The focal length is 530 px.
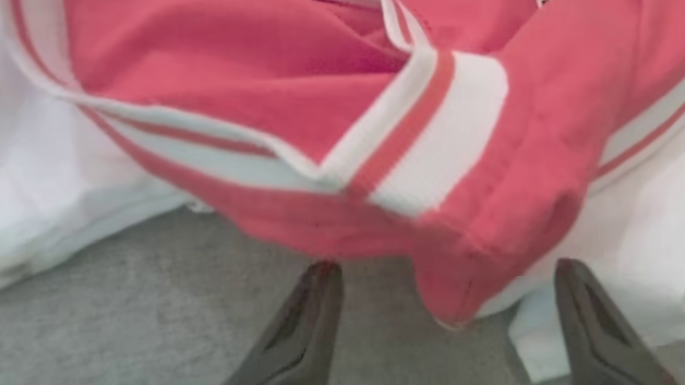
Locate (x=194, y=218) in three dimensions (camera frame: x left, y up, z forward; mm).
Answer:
(36, -7, 142)

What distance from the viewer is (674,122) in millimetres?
123

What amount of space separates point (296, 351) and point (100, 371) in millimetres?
59

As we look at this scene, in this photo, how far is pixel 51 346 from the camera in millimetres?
120

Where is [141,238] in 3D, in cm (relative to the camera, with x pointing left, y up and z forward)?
(4.7, -1.1, 13.8)

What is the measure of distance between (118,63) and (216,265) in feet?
0.171

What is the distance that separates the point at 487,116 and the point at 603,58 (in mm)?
31

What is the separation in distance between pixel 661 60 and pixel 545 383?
0.280 ft

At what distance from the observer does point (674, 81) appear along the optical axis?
119 mm

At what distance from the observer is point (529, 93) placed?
0.100m

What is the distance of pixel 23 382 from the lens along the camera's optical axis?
4.55 inches

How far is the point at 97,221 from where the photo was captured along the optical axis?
5.24 inches

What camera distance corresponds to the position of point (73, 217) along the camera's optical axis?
0.128m

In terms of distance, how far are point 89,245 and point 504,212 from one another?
0.098m

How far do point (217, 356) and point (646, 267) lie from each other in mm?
99

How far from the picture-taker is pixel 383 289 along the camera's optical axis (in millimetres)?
137

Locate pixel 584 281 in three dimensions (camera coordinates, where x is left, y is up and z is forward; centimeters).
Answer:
(-4.2, -1.6, 8.8)

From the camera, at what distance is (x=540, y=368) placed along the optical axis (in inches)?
4.99
